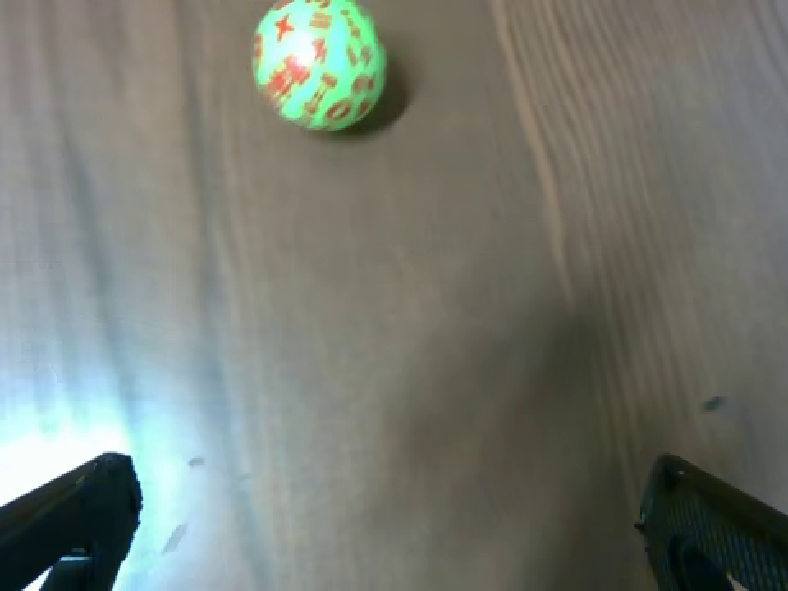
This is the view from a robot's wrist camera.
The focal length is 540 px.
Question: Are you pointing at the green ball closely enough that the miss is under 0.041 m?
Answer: nope

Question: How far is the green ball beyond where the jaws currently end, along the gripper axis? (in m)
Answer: approximately 0.199 m

